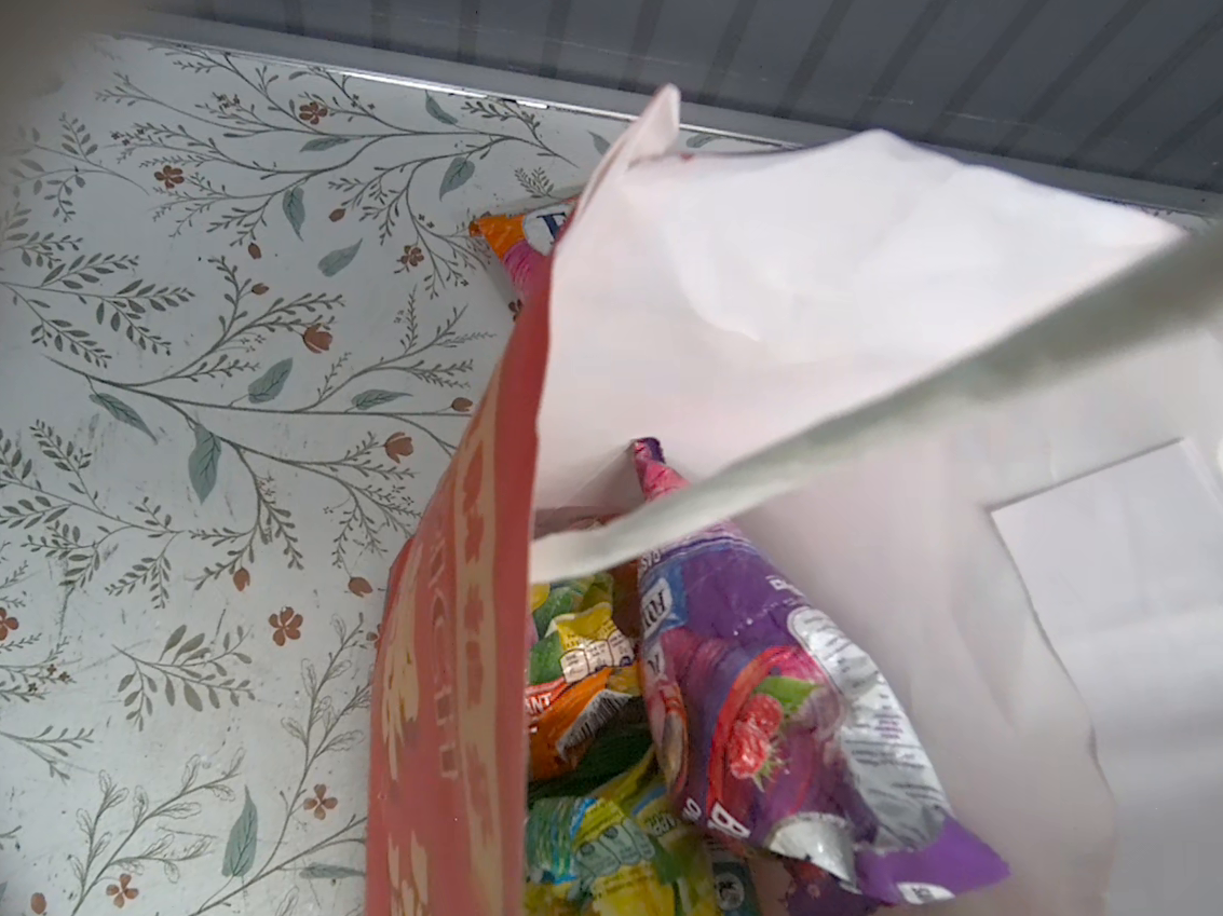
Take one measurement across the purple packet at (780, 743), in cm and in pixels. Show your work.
Actual size: about 6.0 cm
Edge pixels: (681, 809), (882, 678)
Size in the image = sqrt((882 - 681)^2 + (809 - 678)^2) = 240 px
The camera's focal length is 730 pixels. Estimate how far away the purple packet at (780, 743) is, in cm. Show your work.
Depth = focal length * actual size / size in the image = 730 * 6.0 / 240 = 18.2 cm
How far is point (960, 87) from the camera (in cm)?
48.8
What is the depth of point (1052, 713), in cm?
20.0
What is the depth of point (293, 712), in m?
0.34
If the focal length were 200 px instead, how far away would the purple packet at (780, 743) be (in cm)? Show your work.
Depth = focal length * actual size / size in the image = 200 * 6.0 / 240 = 5.0 cm
